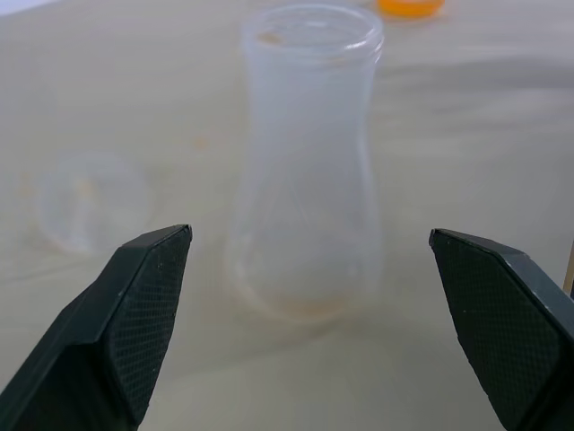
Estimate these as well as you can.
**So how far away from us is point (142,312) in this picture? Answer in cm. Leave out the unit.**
6.7

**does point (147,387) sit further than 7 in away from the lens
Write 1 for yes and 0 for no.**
0

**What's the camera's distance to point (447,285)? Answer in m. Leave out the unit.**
0.094

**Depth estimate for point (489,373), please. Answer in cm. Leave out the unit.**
7.3

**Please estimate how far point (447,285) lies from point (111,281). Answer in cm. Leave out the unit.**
8.1

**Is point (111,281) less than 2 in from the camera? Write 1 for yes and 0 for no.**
0

